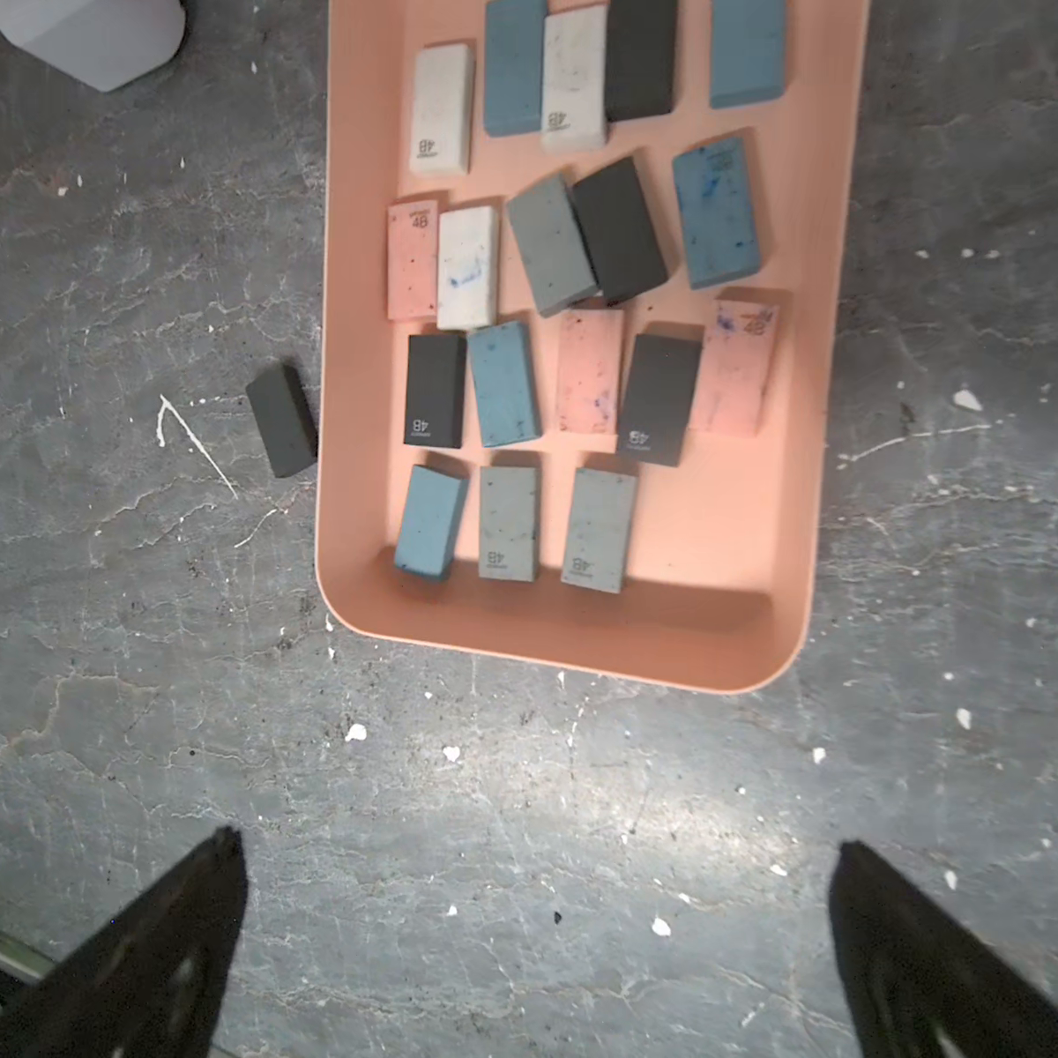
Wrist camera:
> How about the blue eraser at column 712, row 178, does it exceed 1 cm across?
Yes
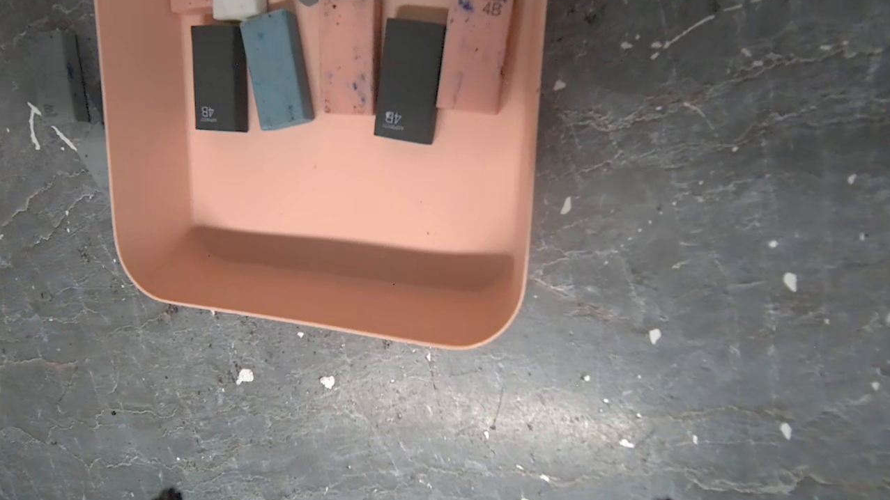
> How about the dark eraser at column 415, row 40, does it exceed 4.9 cm across?
No
